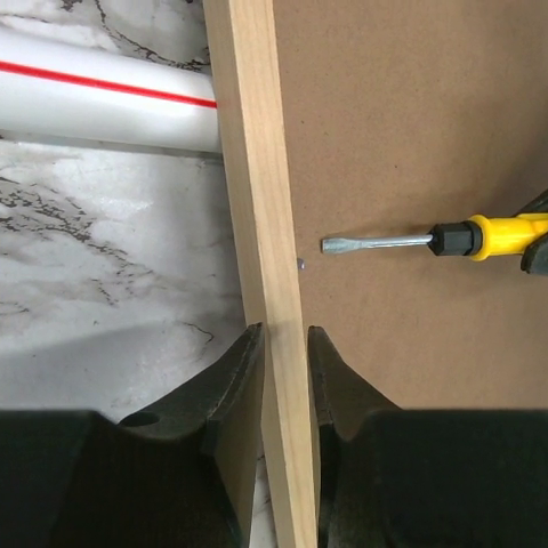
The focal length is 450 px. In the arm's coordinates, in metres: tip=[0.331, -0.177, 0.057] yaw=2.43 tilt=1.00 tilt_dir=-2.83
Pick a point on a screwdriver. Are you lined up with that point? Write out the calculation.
Screwdriver: at (478, 239)
Where the gripper would land, going straight down: (275, 333)
Error right in the picture ≈ 0.082 m
Error up in the picture ≈ 0.034 m
Picture right, in the arm's axes = (cos(yaw), sin(yaw)) = (cos(2.43), sin(2.43)) = (-0.757, 0.653)
Picture up, in the arm's axes = (-sin(yaw), cos(yaw)) = (-0.653, -0.757)
Move = error right · picture right + error up · picture up = 0.082 · (-0.757, 0.653) + 0.034 · (-0.653, -0.757) = (-0.084, 0.028) m
New position = tip + move = (0.331, -0.177) + (-0.084, 0.028) = (0.247, -0.149) m
Distance to move = √((-0.084)² + 0.028²) = 0.089 m
Lined up (within 0.02 m)? 0.089 ≥ 0.02, so no
